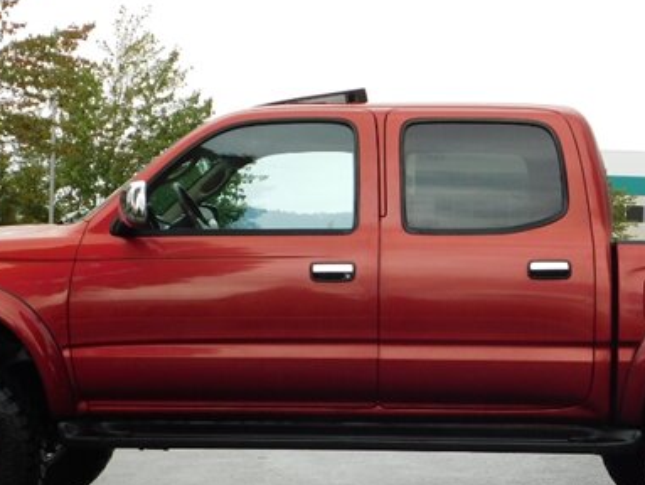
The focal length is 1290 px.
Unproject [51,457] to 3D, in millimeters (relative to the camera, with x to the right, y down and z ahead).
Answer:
(-1464, 1163, 7050)

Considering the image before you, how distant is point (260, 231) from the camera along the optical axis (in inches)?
237

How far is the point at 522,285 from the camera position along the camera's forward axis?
575 cm

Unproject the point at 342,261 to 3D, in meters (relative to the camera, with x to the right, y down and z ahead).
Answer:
(0.09, 0.09, 5.86)

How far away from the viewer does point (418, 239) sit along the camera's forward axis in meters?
5.89

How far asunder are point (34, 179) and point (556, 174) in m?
30.4

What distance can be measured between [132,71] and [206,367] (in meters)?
37.0

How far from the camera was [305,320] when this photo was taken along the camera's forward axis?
586 centimetres

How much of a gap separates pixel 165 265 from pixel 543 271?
172cm

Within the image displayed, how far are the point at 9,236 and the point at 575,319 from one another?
267 centimetres

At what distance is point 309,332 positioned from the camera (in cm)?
586

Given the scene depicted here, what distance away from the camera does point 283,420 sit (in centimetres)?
596

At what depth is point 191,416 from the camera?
19.8 ft

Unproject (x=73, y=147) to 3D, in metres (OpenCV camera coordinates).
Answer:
(-5.62, -2.13, 29.91)

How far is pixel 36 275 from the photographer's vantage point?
6021 mm

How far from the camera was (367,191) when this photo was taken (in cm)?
603

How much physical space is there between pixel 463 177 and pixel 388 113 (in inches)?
18.9

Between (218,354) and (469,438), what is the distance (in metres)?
1.20
